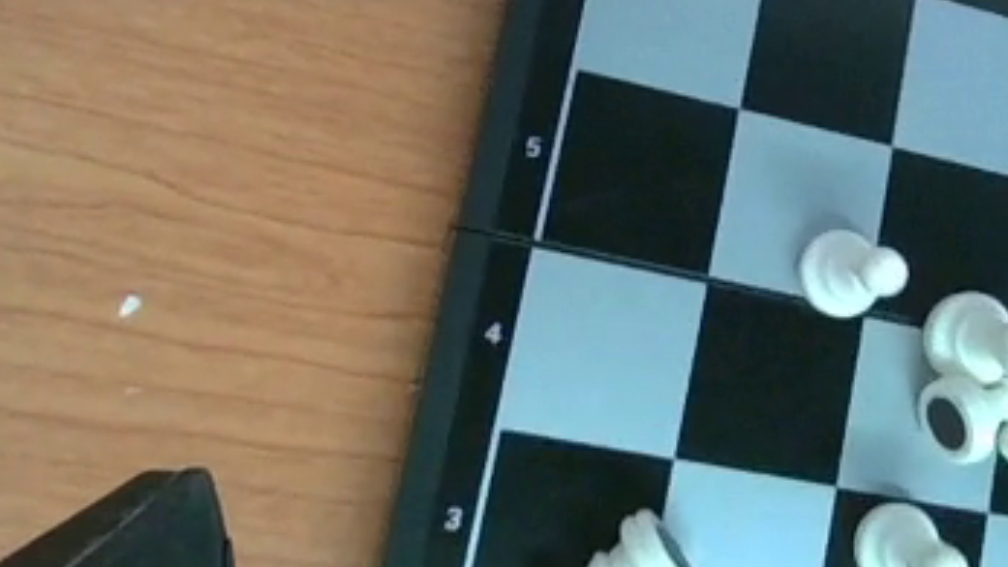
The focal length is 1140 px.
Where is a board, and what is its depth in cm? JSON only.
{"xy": [742, 68], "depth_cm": 21.4}
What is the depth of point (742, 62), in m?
0.214
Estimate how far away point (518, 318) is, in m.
0.198
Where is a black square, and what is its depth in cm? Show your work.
Position in the image: (637, 190)
Edges: (623, 258), (658, 90)
Span in the image = √((658 - 623)² + (258 - 90)²) = 172 px
True span ≈ 3.1 cm
Distance = focal length × true span / span in the image = 1140 × 3.1 / 172 = 20.5 cm
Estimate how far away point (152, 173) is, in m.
0.201
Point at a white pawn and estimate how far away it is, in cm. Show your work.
Position in the image: (843, 271)
Edges: (829, 230), (870, 307)
Span in the image = √((870 - 829)² + (307 - 230)²) = 87 px
True span ≈ 1.6 cm
Distance = focal length × true span / span in the image = 1140 × 1.6 / 87 = 21.0 cm
